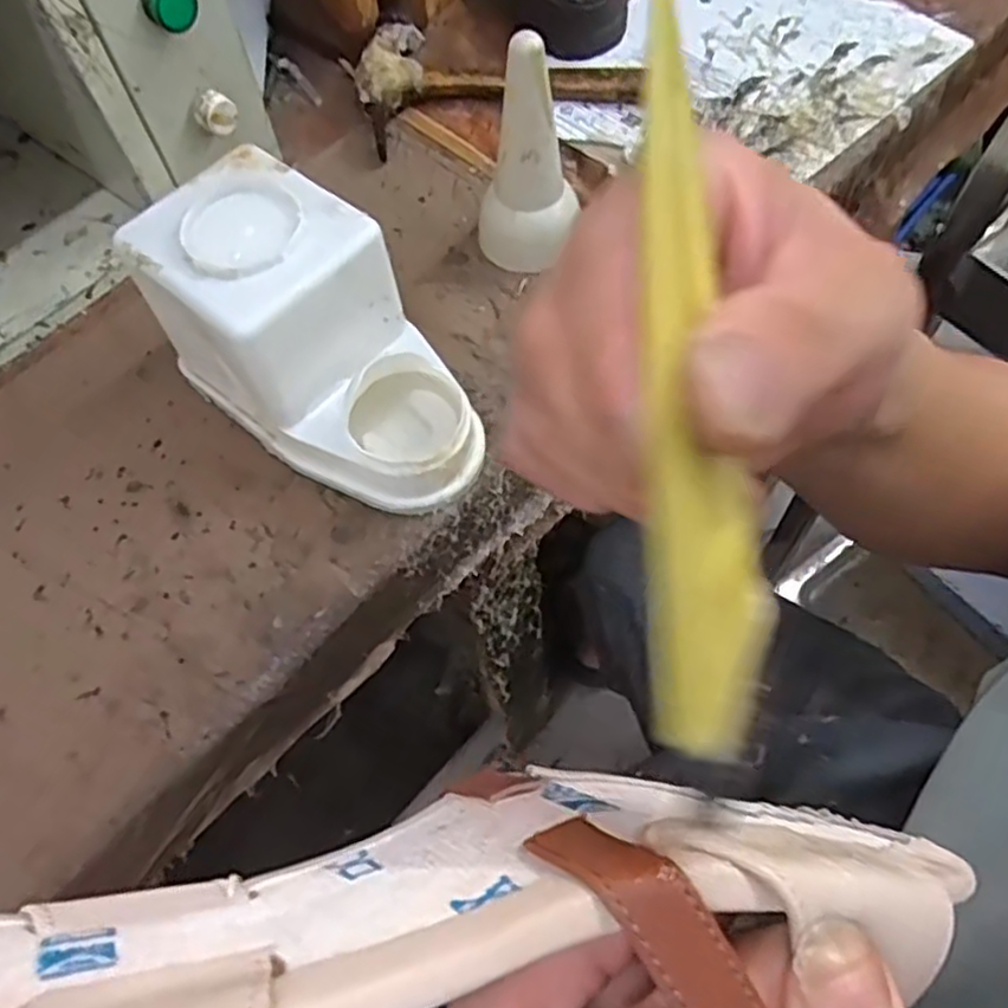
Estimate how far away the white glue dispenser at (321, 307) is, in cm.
44.3
